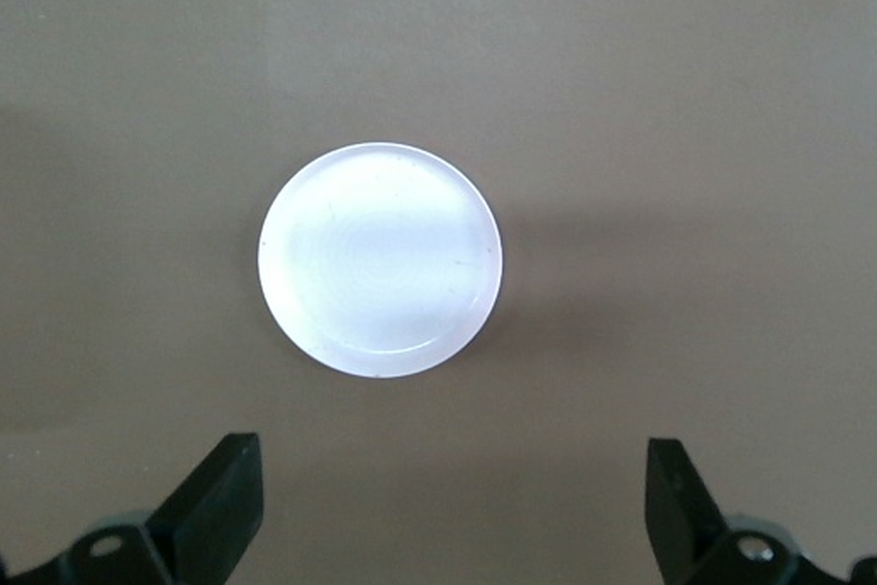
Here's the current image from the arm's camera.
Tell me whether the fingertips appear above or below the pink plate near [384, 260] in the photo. Below
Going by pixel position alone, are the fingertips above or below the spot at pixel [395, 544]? Above
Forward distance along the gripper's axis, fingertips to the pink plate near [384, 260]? 0.357 m
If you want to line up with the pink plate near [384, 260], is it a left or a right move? Left
